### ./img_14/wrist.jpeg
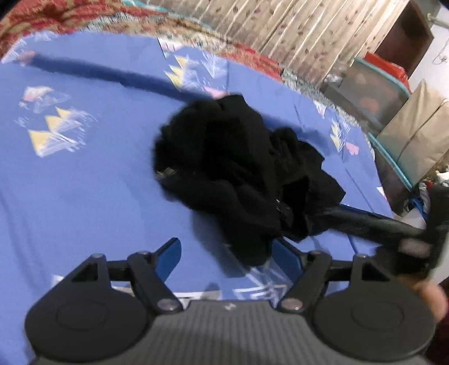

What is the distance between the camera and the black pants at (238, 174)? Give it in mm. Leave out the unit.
285
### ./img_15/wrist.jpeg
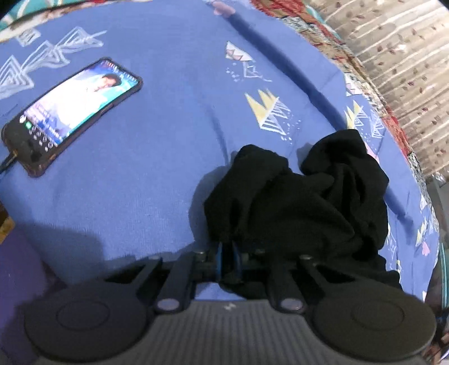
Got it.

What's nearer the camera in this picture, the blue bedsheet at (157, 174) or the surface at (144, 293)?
surface at (144, 293)
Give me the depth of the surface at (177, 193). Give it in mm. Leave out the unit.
186
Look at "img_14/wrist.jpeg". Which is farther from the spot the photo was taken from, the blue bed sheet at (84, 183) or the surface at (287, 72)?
surface at (287, 72)
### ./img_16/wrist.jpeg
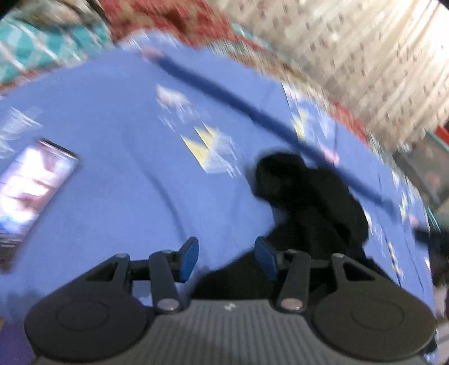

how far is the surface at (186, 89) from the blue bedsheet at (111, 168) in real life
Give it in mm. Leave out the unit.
344
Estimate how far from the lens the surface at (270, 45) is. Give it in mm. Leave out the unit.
1047
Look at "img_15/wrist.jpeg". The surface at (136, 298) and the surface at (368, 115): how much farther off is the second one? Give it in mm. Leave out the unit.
460
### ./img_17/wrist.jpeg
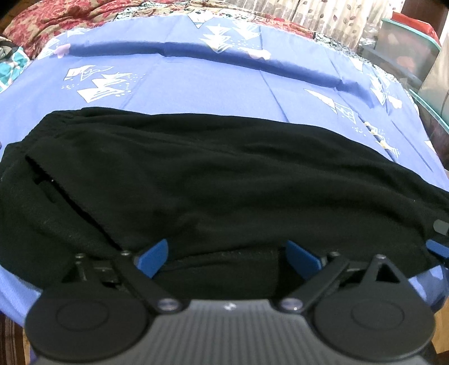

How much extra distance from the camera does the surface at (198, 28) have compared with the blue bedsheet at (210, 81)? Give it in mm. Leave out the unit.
80
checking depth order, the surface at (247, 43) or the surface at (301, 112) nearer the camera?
surface at (301, 112)
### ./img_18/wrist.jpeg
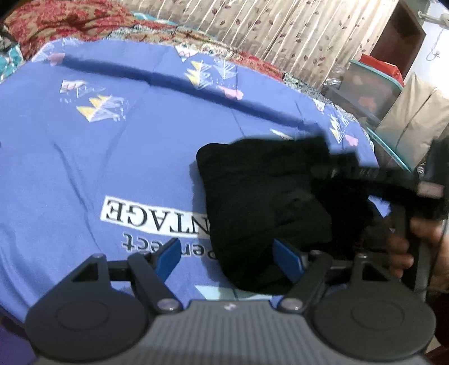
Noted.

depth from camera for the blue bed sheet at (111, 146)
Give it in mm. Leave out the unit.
265
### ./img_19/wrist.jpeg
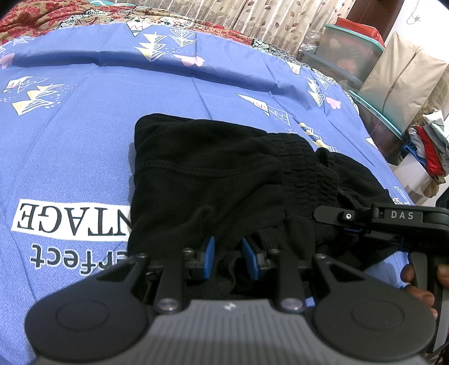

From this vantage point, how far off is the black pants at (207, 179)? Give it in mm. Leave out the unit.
159
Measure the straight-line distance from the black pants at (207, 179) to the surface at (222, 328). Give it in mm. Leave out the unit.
120
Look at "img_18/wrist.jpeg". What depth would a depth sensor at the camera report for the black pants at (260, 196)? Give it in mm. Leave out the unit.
208
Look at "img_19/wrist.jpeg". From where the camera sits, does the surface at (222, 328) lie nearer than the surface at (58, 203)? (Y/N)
Y
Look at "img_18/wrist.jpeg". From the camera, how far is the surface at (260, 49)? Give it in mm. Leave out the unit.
1205
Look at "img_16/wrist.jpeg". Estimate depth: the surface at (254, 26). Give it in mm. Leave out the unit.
983
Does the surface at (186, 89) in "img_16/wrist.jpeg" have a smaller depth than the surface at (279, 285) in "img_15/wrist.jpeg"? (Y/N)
N
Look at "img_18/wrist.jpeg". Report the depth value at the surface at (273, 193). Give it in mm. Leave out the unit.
210
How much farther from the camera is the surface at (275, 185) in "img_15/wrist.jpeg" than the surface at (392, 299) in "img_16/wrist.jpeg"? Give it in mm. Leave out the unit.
135
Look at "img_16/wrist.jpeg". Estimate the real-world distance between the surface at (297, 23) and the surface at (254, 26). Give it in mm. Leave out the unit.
274
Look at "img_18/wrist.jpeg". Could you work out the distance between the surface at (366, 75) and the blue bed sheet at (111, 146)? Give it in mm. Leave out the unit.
1548
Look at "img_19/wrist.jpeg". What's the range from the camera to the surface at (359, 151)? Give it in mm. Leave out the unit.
561
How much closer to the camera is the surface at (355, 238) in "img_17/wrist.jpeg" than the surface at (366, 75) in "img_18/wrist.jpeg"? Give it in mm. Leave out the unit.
866
